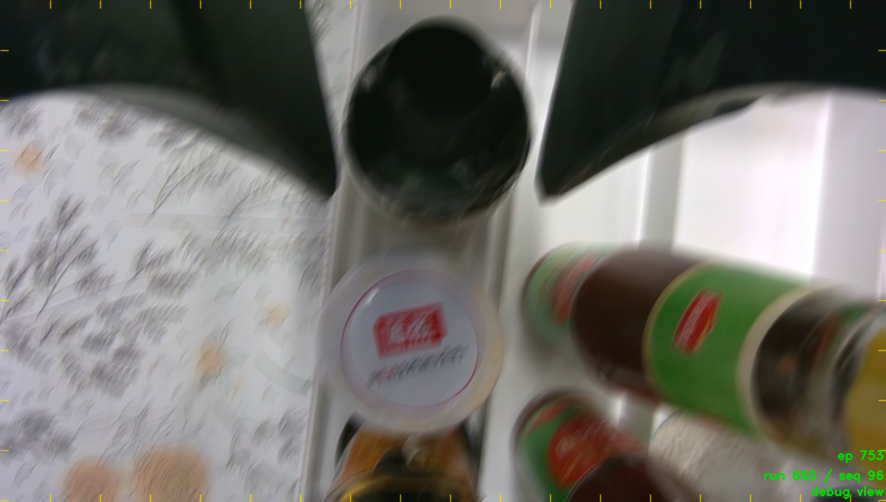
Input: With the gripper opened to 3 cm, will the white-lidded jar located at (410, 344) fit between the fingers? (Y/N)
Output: N
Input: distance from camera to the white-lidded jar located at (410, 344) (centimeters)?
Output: 14.4
